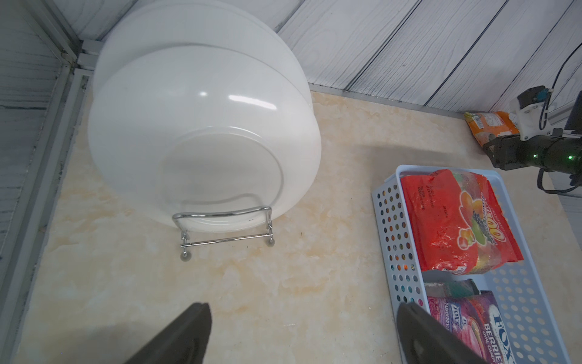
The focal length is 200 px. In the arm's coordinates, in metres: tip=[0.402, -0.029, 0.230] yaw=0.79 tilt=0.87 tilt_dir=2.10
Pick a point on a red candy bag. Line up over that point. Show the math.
Red candy bag: at (465, 241)
Spot straight below the gripper: (254, 286)
Gap right in the image ≈ 0.264 m
Gap up in the image ≈ 0.053 m
Image right, in the arm's axes = (cos(yaw), sin(yaw)) = (cos(0.79), sin(0.79)) = (0.704, 0.710)
Image up, in the arm's axes = (-sin(yaw), cos(yaw)) = (-0.710, 0.704)
Move = gap right · image right + gap up · image up = 0.264 · (0.704, 0.710) + 0.053 · (-0.710, 0.704) = (0.148, 0.225) m
Target = tip + move = (0.402, -0.029) + (0.148, 0.225) = (0.550, 0.196) m
Length of the move = √(0.148² + 0.225²) = 0.269 m
Lined up before the move (within 0.02 m)? 0.269 ≥ 0.02, so no
